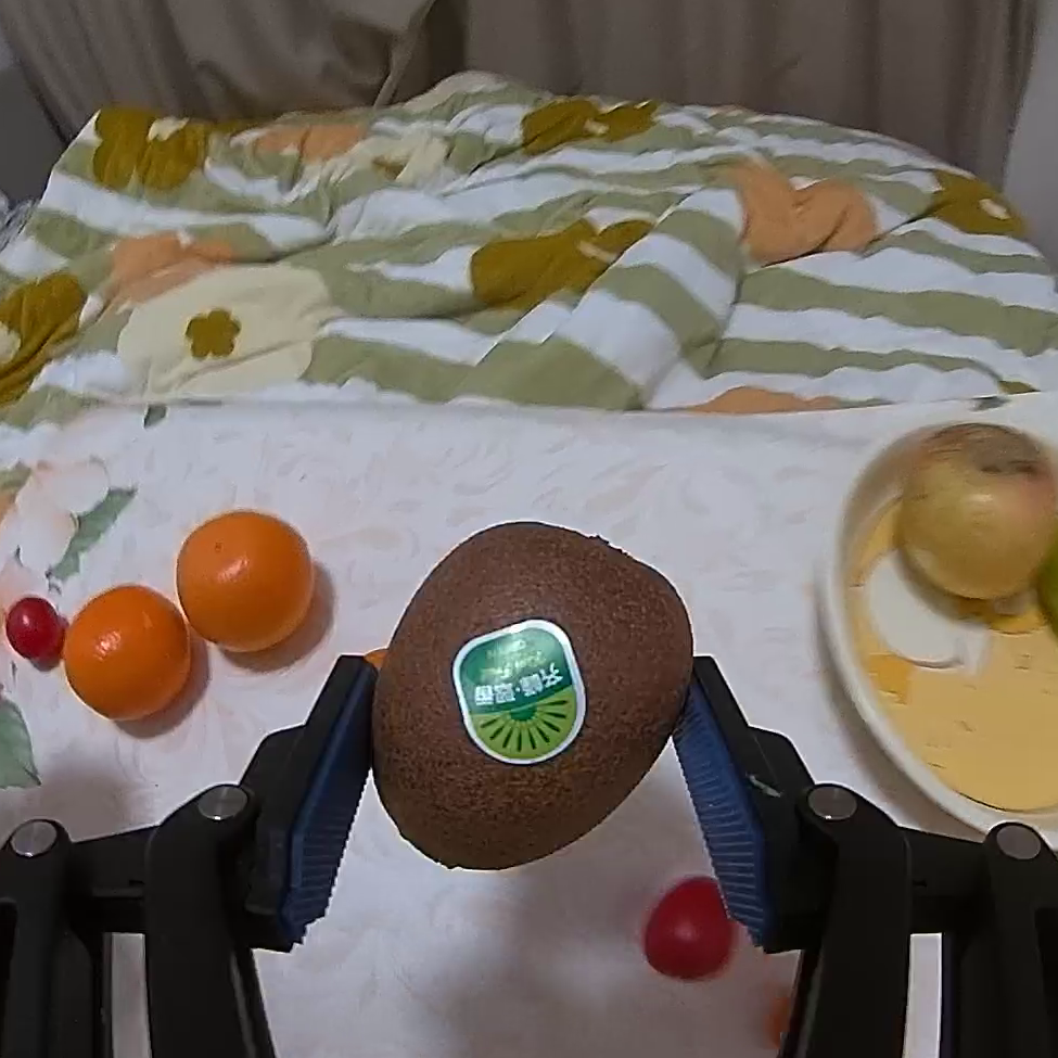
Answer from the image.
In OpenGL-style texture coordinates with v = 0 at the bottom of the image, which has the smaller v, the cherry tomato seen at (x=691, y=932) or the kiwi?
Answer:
the cherry tomato
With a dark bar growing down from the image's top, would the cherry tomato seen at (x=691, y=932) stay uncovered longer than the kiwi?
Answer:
yes
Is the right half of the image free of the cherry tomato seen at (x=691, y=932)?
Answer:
no
